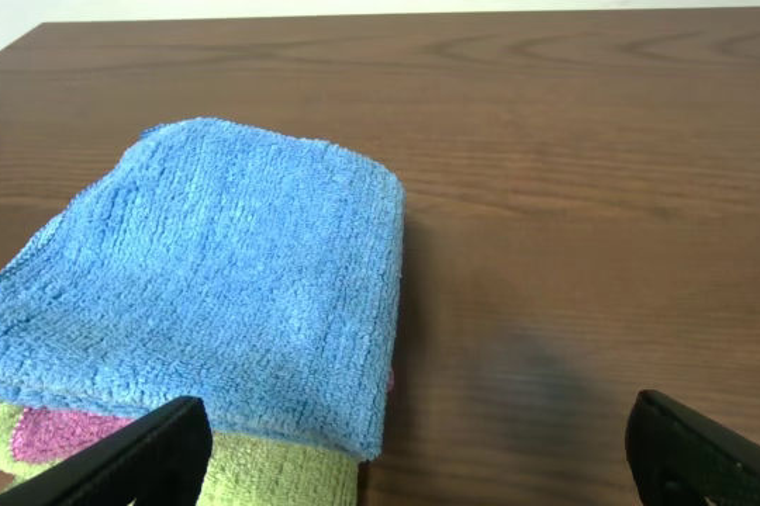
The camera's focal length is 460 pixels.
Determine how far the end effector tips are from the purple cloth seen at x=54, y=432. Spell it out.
Six inches
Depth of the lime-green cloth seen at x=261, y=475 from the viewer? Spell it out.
Seven inches
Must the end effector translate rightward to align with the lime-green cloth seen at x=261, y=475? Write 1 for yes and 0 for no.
0
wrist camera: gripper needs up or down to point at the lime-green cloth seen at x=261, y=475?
Down
